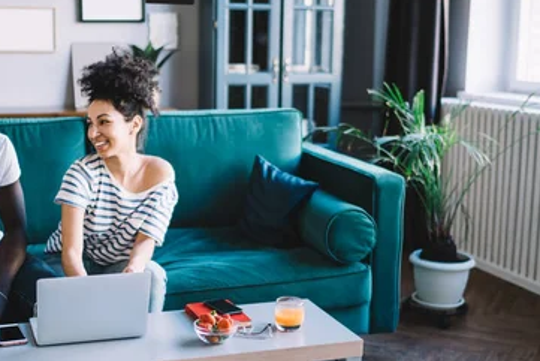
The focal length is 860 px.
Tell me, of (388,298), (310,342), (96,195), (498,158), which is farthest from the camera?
(498,158)

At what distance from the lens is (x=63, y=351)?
5.88 ft

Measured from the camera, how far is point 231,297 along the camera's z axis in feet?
8.61

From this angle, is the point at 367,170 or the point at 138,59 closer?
the point at 138,59

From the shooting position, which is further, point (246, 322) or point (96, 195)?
point (96, 195)

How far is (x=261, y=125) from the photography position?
3.34m

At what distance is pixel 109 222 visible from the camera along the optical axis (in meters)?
2.37

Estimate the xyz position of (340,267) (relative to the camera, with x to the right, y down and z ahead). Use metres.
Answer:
(0.23, 0.28, 2.79)

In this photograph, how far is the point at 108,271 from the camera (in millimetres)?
2390

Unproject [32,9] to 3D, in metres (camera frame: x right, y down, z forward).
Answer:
(-1.19, -0.86, 4.32)

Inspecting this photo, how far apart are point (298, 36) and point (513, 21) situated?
3.50ft

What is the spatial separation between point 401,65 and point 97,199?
2506 millimetres

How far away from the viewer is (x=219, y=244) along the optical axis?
9.80ft

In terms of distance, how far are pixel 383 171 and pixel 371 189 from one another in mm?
99

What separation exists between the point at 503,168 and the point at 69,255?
8.00 ft

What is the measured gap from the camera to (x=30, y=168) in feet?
9.66

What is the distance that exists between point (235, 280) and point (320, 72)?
84.9 inches

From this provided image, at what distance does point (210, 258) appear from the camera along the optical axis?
2.79 metres

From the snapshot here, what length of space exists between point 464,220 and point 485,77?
734mm

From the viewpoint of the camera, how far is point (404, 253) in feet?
15.1

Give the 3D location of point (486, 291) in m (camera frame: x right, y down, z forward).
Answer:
(0.97, 0.50, 3.93)

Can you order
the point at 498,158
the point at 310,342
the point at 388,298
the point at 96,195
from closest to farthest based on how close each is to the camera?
the point at 310,342, the point at 96,195, the point at 388,298, the point at 498,158

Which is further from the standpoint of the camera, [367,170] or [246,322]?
[367,170]
